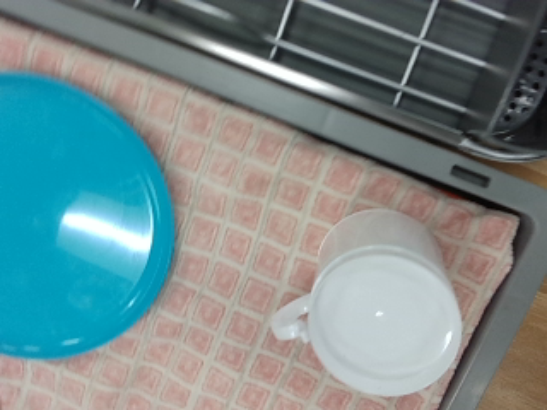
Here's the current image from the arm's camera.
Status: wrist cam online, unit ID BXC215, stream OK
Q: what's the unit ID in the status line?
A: BXC215
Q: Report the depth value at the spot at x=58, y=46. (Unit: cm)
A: about 29.2cm
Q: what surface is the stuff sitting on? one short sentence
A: It's sitting on a pink and cream checked cloth laid in a grey tray.
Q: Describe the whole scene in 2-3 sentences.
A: A white mug is upside down on a pink checked cloth, with a shiny blue round plate to its left, partly out of frame. A metal wire rack runs along the top, with a perforated holder at the right. The cloth lies in a grey tray, and a wood-look surface shows at the right edge.
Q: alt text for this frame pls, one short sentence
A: An upside-down white mug and a round blue plate on a pink checked cloth beside a wire rack.
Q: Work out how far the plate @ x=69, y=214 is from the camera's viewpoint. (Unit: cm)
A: about 31.2cm
